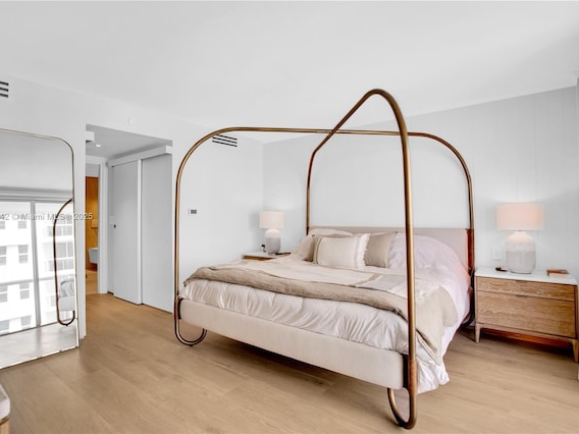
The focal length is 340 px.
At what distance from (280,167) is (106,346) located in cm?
327

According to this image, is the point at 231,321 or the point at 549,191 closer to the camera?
the point at 231,321

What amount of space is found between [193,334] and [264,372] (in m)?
1.16

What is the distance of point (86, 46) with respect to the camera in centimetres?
244

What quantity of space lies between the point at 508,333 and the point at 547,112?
2.16 metres

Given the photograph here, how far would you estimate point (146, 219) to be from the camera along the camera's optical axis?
15.1ft

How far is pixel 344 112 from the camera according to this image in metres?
3.98

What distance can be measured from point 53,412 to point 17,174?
1975 millimetres

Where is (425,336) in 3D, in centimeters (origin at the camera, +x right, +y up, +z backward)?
(77, -67, -190)

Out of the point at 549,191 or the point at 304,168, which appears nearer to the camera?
the point at 549,191

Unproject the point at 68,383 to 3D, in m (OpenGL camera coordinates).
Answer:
(-1.57, -1.19, -2.40)

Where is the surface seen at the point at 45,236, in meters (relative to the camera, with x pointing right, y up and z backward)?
(-2.19, -0.18, -3.02)

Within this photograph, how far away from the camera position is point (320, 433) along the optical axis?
1835 millimetres

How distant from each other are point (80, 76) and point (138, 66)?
23.7 inches

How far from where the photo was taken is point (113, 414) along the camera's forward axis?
6.62 feet

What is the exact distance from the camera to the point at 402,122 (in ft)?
5.84

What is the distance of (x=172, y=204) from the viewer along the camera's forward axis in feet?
13.7

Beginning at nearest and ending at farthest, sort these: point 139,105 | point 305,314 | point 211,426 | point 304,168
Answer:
1. point 211,426
2. point 305,314
3. point 139,105
4. point 304,168

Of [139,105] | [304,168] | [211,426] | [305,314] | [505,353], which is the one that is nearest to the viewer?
[211,426]

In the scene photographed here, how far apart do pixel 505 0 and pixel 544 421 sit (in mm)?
2432

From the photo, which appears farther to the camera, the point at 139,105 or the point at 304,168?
the point at 304,168

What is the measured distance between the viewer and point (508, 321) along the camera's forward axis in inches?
116

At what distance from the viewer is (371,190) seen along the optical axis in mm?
4280
